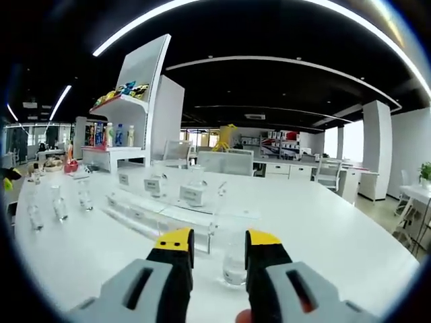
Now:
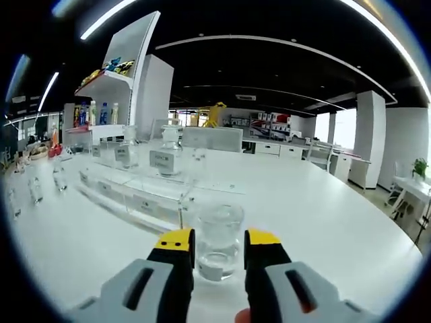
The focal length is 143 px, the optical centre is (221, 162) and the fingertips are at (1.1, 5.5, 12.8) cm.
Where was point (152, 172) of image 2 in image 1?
[182, 204]
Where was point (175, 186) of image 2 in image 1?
[204, 216]
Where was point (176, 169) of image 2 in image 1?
[203, 202]
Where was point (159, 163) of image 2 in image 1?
[188, 197]
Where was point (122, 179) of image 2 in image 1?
[154, 207]
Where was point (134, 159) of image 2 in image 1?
[163, 191]
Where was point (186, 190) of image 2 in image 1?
[213, 219]
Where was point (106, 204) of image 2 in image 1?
[138, 228]
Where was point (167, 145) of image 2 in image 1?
[194, 182]
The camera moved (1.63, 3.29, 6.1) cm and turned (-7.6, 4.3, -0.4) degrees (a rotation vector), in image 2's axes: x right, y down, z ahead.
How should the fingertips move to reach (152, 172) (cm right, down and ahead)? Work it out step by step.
Same point in image 1: (182, 204)
Lens distortion: too large to triangulate
Estimated depth ≈ 23.3 cm
Right of the camera ≈ -12.4 cm
Down from the camera ≈ 1.9 cm
From the fingertips = (right, down, depth) - fingertips = (-12.4, 1.9, 23.3) - (1.1, 5.5, 12.8) = (-13.5, -3.6, 10.5) cm
Would closing now pinch that exact spot? no
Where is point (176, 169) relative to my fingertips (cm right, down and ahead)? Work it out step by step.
Same point in image 1: (203, 202)
Lens distortion: too large to triangulate
Estimated depth ≈ 23.0 cm
Right of the camera ≈ -7.5 cm
Down from the camera ≈ 1.2 cm
From the fingertips = (right, down, depth) - fingertips = (-7.5, 1.2, 23.0) - (1.1, 5.5, 12.8) = (-8.6, -4.3, 10.2) cm
Would closing now pinch that exact spot? no
